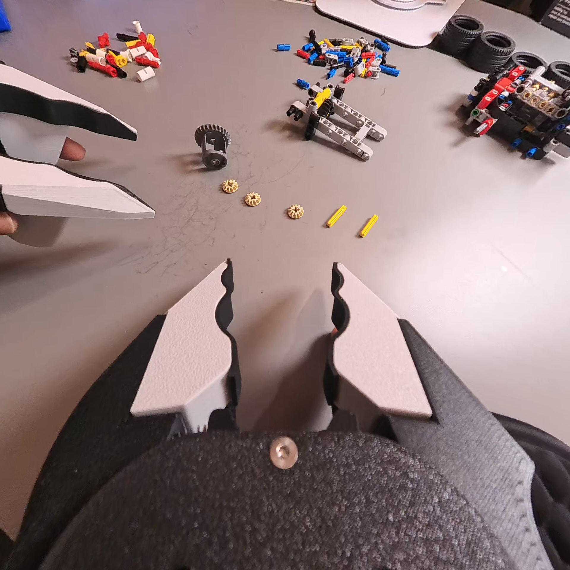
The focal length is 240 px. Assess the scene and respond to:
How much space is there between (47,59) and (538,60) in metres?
0.555

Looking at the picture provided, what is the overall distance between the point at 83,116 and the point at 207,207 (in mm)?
93

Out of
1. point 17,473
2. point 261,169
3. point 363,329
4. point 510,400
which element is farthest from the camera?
point 261,169

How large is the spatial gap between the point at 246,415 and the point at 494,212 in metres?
0.256

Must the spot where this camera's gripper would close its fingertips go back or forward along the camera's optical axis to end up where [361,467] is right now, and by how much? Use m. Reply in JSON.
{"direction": "back", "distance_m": 0.105}

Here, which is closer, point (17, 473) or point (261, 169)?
point (17, 473)

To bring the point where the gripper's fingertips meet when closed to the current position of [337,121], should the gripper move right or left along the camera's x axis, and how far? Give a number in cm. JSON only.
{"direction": "right", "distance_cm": 5.3}

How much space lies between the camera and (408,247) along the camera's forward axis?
0.189 metres

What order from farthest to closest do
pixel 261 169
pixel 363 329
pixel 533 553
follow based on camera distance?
pixel 261 169 → pixel 363 329 → pixel 533 553

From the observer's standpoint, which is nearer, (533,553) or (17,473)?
(533,553)

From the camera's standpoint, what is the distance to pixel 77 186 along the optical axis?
0.125 metres

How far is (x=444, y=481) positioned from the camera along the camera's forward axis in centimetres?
4.6

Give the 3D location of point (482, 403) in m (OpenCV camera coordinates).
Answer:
(0.122, 0.073, 0.147)

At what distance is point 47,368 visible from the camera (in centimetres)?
14.0

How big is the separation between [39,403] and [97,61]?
0.324 m

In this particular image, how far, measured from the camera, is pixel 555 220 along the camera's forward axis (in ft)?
0.682

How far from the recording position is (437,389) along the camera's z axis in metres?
0.066

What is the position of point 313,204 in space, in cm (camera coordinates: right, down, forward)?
(2.4, -6.8, 20.0)

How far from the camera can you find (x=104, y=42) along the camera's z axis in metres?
0.264

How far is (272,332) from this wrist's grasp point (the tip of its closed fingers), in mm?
47

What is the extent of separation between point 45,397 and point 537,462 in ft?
0.865

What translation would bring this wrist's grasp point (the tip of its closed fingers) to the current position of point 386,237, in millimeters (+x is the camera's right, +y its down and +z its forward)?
(81, -23, 38)

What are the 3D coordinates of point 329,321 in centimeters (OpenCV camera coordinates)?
(3.0, 2.5, 16.2)

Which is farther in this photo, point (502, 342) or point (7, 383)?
point (502, 342)

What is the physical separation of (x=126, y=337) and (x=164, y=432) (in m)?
0.118

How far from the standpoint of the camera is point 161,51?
272 mm

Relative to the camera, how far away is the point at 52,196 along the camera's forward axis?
118mm
